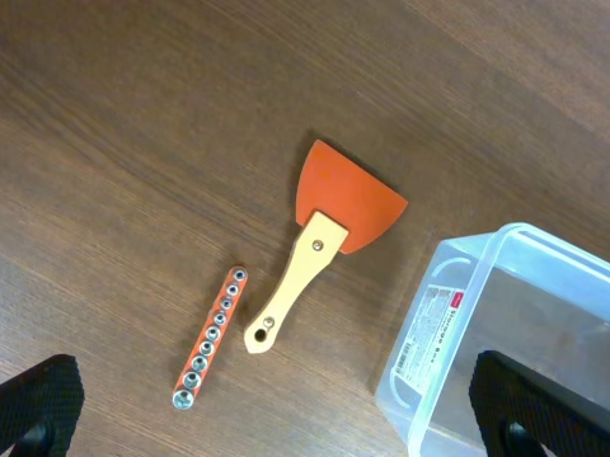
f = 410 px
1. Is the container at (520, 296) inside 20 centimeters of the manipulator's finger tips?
no
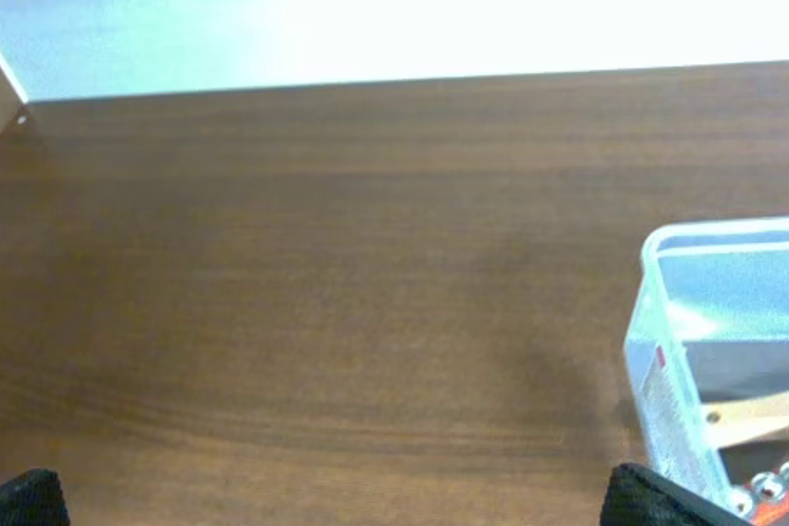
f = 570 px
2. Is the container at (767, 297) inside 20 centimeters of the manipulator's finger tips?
no
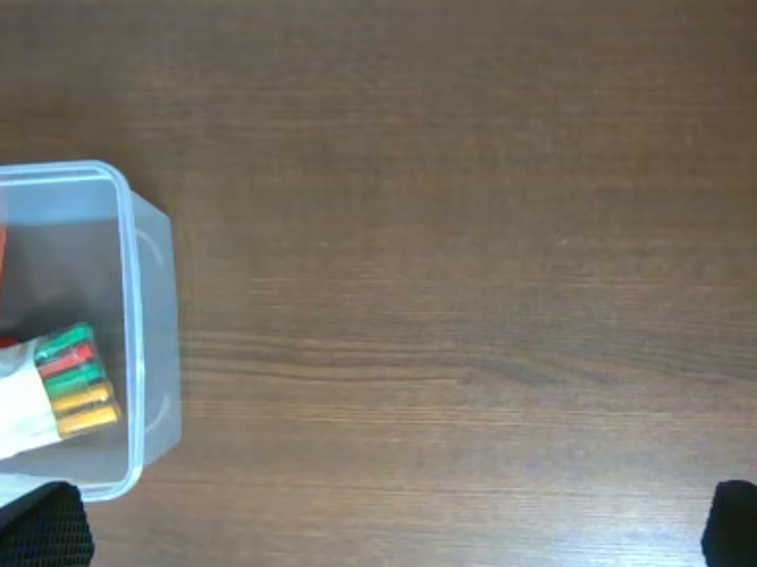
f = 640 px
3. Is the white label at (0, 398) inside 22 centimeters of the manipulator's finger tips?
no
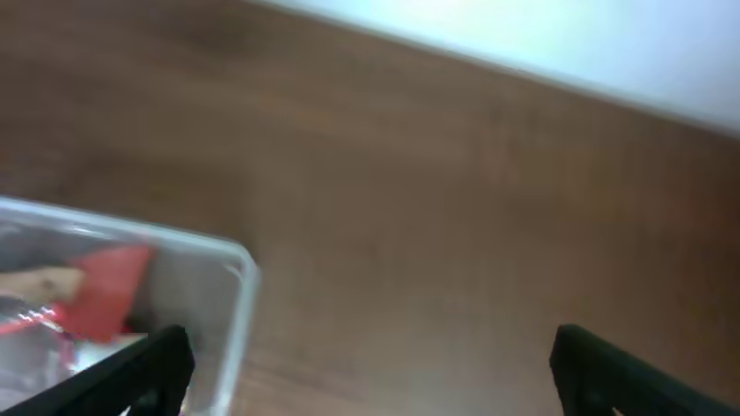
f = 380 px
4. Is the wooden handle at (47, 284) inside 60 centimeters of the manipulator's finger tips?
yes
